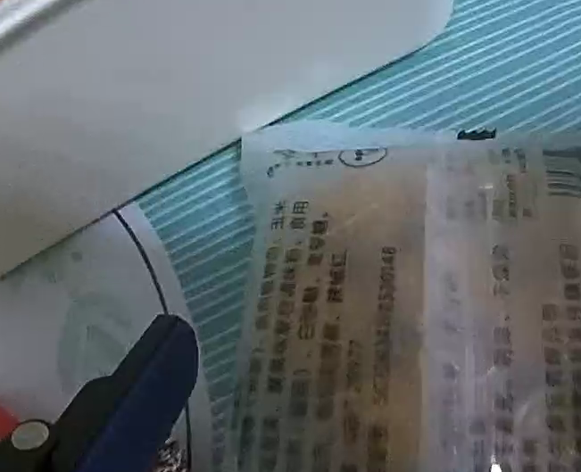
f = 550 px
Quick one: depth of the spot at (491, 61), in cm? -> ~15.8 centimeters.
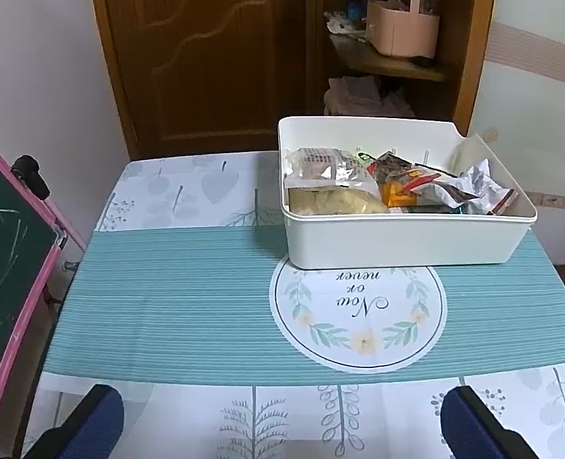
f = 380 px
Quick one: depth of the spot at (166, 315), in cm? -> ~39.7 centimeters.
